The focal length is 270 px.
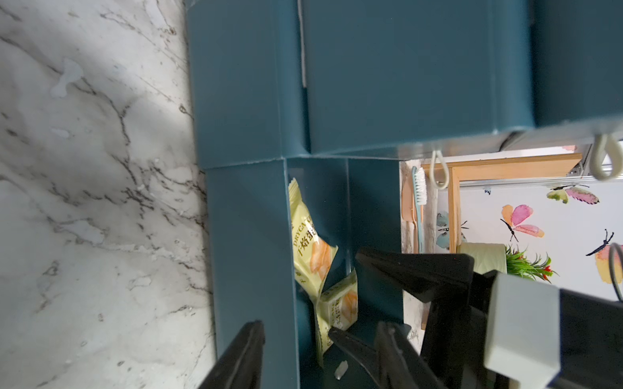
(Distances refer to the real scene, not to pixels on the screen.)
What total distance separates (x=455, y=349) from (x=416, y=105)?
14.0 centimetres

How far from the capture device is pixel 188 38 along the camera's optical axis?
5.54 inches

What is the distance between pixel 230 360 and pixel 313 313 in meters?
0.156

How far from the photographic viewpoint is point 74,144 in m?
0.110

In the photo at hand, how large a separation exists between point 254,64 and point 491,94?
8.9cm

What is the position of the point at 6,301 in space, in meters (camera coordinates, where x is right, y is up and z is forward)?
(-0.104, -0.034, 0.095)

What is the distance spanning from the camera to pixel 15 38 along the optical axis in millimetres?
97

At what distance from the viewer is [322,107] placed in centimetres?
10.1

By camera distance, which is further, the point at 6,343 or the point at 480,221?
the point at 480,221

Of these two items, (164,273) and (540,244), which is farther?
(540,244)

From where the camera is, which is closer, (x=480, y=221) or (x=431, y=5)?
(x=431, y=5)

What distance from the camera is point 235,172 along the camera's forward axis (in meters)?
0.135

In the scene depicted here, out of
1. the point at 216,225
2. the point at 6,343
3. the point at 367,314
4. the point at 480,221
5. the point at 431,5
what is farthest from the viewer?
the point at 480,221

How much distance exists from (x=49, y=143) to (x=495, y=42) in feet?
0.503

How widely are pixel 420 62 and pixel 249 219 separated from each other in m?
0.097

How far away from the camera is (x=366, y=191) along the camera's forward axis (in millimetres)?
257

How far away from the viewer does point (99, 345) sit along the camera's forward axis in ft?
0.382

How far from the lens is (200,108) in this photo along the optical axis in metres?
0.141

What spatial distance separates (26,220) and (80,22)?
0.253ft

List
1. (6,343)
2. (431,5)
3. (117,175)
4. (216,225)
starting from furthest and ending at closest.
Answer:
(216,225)
(117,175)
(6,343)
(431,5)

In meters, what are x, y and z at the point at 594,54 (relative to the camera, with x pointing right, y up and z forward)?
(0.066, 0.031, 0.059)

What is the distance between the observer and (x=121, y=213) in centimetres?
12.3

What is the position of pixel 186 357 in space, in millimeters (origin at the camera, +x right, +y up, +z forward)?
(-67, -81, 148)
